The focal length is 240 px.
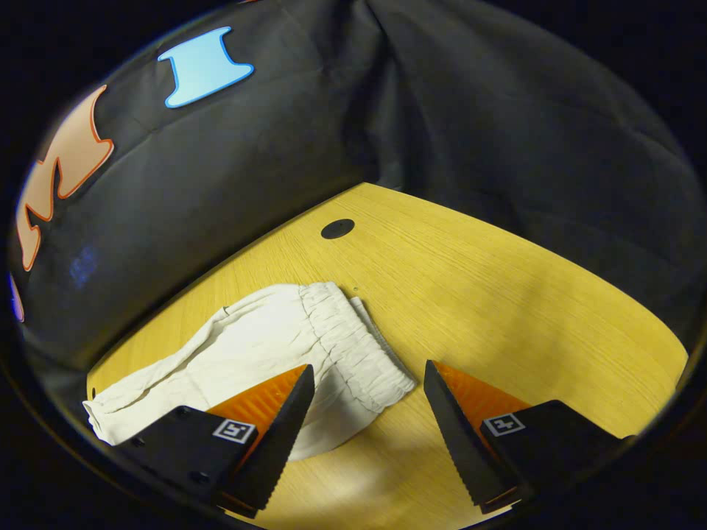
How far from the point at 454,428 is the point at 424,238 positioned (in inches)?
10.03

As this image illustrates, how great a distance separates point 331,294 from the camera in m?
0.221

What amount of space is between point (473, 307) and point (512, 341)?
5.2 cm

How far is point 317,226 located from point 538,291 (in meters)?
0.344

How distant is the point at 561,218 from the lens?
0.388 metres

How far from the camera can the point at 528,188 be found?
16.42 inches

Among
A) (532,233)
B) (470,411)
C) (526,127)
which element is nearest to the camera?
(470,411)

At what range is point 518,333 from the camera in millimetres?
154

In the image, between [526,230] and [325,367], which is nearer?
[325,367]

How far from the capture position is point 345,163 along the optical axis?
451 millimetres

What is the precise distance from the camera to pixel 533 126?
295 mm

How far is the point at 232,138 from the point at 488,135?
20.60 inches

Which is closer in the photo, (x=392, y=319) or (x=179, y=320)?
(x=392, y=319)

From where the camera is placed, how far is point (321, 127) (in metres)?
0.380

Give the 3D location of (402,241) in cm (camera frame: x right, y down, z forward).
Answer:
(6.3, -3.5, 29.8)

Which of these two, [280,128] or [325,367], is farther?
[280,128]

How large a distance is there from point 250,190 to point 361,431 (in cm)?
42.2

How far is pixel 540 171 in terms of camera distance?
360 millimetres

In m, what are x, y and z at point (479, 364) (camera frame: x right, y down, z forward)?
(0.096, 0.086, 0.148)

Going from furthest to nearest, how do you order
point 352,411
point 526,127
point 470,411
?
1. point 526,127
2. point 352,411
3. point 470,411

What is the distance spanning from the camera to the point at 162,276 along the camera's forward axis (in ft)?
1.138

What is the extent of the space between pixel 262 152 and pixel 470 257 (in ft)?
1.242

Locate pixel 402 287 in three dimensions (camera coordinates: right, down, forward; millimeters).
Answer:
(50, 26, 237)
